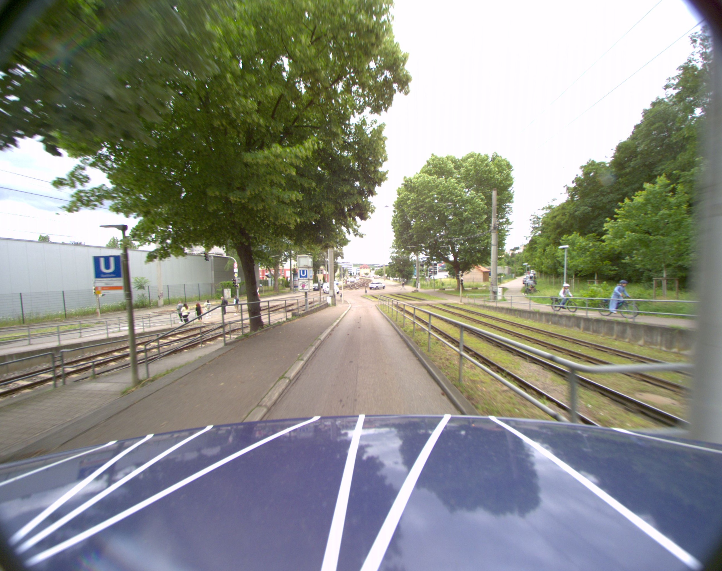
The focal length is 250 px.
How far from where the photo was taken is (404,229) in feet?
145

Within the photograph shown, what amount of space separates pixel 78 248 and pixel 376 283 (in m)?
43.3

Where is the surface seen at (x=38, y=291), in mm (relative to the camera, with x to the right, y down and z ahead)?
(-29065, 319, 22718)

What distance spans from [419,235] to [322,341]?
32.9 meters

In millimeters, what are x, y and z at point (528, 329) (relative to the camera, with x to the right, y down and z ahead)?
(8564, 2112, 13087)

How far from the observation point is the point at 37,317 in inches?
801

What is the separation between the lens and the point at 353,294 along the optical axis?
43.3m

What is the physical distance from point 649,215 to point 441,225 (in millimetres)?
21435

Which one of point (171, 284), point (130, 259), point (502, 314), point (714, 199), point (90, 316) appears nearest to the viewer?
point (714, 199)

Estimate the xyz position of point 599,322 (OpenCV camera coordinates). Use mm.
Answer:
(10127, 1472, 10848)

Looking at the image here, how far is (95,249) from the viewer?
2705 cm

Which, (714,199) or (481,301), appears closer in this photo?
(714,199)

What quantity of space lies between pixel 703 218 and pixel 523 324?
8.11 metres

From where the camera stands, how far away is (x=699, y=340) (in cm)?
759

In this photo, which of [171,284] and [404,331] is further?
[171,284]

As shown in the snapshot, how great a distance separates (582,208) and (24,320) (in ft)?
195

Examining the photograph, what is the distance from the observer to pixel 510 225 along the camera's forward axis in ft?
132

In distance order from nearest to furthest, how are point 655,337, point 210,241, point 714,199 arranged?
point 210,241 < point 655,337 < point 714,199

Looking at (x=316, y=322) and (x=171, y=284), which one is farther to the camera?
(x=171, y=284)

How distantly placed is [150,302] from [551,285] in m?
55.4

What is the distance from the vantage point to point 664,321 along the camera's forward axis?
10476 mm

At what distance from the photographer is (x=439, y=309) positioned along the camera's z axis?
75.3 ft

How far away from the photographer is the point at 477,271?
6601 cm
